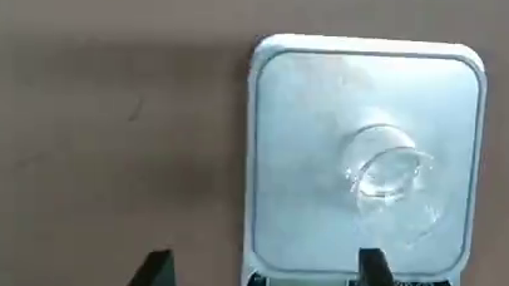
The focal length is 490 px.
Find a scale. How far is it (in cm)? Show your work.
Location: (365, 126)
Edge pixels: (246, 183), (474, 192)
Apparent size = √((474 - 246)² + (192 - 183)²) = 228 px
Physical size ≈ 14.1 cm
Depth = focal length × physical size / apparent size = 490 × 14.1 / 228 = 30.3 cm
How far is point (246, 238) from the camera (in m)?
0.31
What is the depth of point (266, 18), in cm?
31.6
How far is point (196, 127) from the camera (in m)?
0.33
